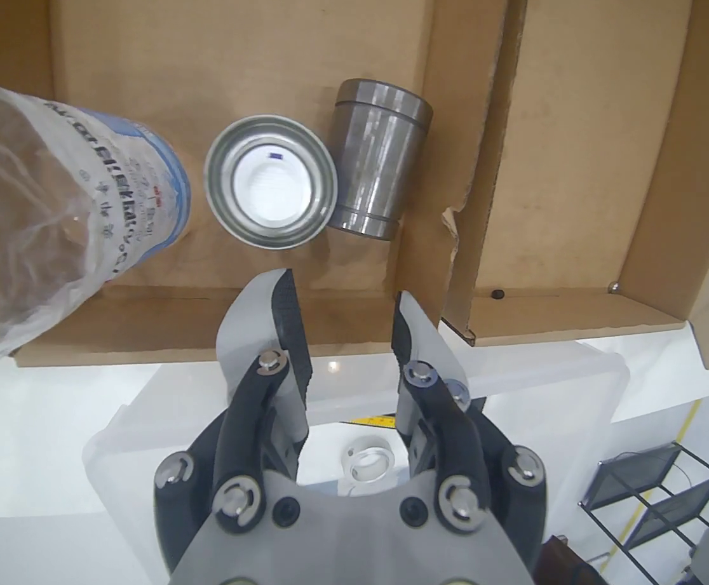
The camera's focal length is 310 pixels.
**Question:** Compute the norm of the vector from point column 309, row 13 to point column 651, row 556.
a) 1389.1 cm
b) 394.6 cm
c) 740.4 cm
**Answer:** b

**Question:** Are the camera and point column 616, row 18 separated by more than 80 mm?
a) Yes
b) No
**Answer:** a

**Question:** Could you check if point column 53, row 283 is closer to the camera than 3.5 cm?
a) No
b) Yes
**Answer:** a

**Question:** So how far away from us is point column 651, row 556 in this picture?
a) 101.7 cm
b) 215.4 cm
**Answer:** b

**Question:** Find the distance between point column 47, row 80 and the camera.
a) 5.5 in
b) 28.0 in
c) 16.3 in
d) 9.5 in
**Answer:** a

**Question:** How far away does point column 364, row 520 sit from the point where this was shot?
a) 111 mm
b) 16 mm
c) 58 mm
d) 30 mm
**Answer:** c

